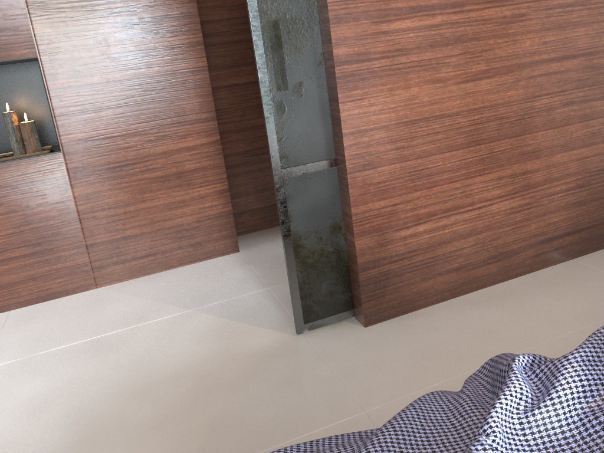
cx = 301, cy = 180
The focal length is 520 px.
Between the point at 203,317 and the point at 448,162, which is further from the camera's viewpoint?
the point at 203,317

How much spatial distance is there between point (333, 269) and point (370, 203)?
335 mm

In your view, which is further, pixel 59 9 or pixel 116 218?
pixel 116 218

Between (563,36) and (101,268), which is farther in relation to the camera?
(101,268)

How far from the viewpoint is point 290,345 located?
2.12m

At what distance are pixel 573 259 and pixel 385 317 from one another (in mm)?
1038

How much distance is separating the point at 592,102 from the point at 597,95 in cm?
4

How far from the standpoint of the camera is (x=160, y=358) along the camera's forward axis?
85.0 inches

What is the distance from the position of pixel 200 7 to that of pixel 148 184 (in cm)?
113

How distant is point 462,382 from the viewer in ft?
5.77

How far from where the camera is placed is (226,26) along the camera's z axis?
10.7 ft

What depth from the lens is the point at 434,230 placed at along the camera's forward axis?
2.21 meters

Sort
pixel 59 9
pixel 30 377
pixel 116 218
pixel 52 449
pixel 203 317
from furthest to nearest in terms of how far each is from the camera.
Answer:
pixel 116 218 > pixel 59 9 > pixel 203 317 > pixel 30 377 > pixel 52 449

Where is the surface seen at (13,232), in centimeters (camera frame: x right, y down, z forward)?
(-153, 28, 277)

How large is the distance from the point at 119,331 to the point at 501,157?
1905 millimetres

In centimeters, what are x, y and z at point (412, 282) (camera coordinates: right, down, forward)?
(47, 44, 222)

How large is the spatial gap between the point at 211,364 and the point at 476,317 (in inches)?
43.0

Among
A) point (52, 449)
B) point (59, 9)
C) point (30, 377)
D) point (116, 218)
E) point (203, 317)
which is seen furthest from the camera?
point (116, 218)

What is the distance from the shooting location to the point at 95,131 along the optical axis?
2.82 m

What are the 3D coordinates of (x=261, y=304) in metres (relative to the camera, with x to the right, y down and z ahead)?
(-0.20, 0.60, 2.51)

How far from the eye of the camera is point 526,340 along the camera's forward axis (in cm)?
194

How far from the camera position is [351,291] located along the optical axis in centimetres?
224

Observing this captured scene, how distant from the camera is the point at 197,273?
2.98m
